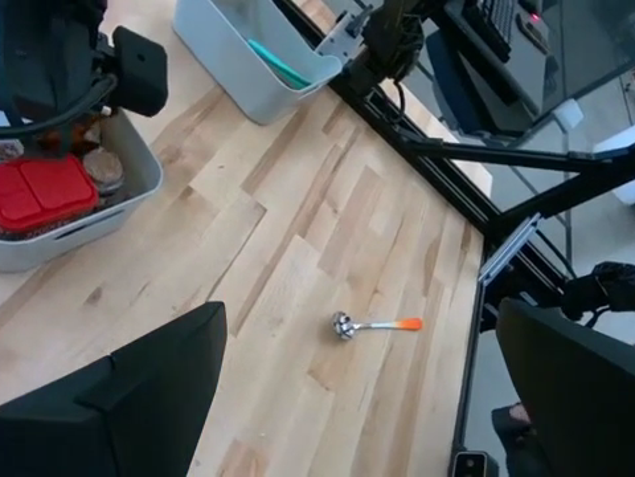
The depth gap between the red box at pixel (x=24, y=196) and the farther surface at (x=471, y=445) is 26.9 centimeters.
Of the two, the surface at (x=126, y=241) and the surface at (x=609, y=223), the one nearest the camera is the surface at (x=126, y=241).
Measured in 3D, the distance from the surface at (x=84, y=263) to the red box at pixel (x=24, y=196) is 10.1 centimeters.
